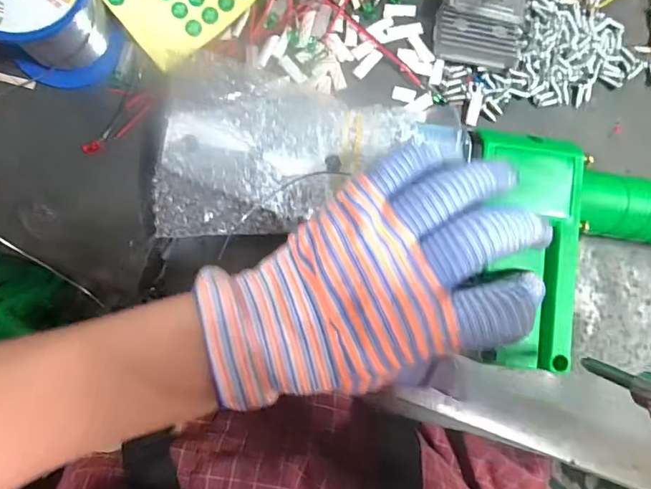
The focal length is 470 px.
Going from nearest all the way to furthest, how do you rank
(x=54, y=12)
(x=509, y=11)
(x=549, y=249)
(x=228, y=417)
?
(x=54, y=12) → (x=549, y=249) → (x=509, y=11) → (x=228, y=417)

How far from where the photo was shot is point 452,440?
1.288 feet

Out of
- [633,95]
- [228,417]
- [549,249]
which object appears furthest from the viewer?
[228,417]

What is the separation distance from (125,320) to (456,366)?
6.35 inches

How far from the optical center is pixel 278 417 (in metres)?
0.349

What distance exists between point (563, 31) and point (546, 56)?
20 mm

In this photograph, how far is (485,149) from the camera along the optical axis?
0.230m

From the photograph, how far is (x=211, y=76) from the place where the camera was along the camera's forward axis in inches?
9.33

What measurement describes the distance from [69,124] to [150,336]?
0.442ft

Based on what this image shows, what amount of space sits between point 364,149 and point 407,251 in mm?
70

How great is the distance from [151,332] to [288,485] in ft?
0.515

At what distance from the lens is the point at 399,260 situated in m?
0.196

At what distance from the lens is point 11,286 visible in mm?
796

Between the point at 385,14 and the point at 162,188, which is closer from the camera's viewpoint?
the point at 162,188

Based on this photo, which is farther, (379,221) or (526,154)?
(526,154)

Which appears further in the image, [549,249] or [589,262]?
[589,262]

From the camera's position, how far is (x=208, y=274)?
209 mm

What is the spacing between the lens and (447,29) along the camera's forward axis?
265mm

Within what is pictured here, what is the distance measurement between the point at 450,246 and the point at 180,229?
13.9 cm

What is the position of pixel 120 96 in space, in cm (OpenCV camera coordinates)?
(-11.7, -8.5, 25.3)

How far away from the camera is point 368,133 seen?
0.242 m

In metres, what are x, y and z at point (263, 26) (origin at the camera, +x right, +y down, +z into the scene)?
(-0.036, -0.126, 0.259)

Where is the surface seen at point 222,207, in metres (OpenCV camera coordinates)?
(-0.055, -0.020, 0.242)
